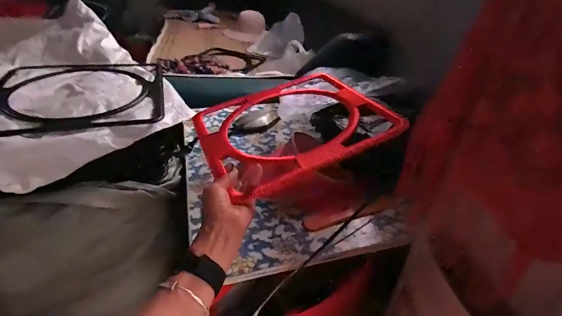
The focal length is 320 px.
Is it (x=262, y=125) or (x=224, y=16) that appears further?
(x=224, y=16)

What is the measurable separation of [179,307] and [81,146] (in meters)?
0.381

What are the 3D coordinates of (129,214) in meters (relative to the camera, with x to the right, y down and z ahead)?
(-0.322, 0.120, 0.687)

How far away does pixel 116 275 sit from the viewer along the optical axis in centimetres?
73.6

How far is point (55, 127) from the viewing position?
607 mm

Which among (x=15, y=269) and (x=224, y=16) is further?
(x=224, y=16)

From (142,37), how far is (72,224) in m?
1.772

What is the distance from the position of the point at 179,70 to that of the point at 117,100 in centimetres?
69.3

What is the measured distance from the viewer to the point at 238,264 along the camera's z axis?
54.0cm

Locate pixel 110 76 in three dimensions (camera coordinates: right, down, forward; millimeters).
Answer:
(-391, -187, 750)

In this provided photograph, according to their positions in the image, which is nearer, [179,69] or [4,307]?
[4,307]

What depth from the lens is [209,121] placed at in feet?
3.169

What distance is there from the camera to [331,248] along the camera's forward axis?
57.3 cm

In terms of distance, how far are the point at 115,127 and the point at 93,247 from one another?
0.884 feet

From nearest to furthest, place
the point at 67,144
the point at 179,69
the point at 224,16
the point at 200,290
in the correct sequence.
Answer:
the point at 200,290 → the point at 67,144 → the point at 179,69 → the point at 224,16

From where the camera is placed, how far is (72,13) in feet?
2.986

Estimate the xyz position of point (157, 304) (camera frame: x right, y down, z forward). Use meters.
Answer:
(-0.124, 0.148, 0.321)

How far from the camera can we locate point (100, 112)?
647mm

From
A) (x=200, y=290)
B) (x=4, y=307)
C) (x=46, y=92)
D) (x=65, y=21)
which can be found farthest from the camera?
(x=65, y=21)

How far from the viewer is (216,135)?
2.018 ft

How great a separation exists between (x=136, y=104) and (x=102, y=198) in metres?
0.205

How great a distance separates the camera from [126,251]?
0.726m

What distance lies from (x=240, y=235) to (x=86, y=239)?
42.9 centimetres
